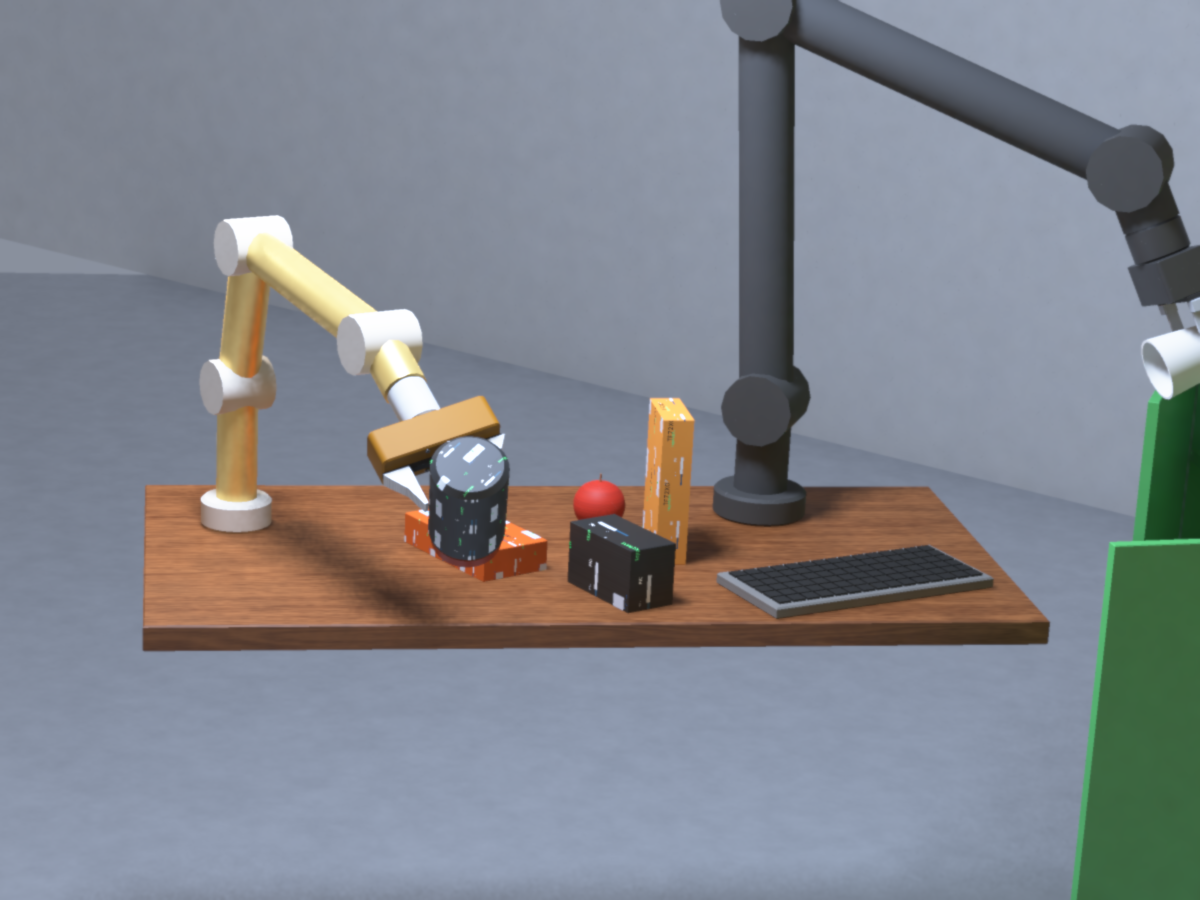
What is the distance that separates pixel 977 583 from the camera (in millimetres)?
3172

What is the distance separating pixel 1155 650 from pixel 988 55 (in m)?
3.24

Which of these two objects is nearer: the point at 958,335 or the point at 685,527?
the point at 685,527

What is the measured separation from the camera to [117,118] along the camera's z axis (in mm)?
7583

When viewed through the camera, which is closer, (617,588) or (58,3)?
(617,588)

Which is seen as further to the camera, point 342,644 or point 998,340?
point 998,340

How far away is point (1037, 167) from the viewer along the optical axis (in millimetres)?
5868

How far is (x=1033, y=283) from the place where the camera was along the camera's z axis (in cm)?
592.9

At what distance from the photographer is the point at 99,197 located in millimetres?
7691

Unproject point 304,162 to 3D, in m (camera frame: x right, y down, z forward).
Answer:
(-0.782, -0.761, 7.182)

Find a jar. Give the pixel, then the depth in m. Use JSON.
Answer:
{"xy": [468, 501], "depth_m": 2.733}

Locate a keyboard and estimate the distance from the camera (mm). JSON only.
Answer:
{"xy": [853, 581], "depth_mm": 3131}

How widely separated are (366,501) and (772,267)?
58.3 cm

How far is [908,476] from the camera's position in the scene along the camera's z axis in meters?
6.10

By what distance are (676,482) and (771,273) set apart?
306mm

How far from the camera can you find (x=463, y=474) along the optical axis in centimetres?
274.3

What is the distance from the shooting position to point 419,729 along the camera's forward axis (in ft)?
14.87

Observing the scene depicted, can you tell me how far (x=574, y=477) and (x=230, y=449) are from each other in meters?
2.77

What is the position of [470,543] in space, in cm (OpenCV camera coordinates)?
(-13.3, 9.6, 279.1)
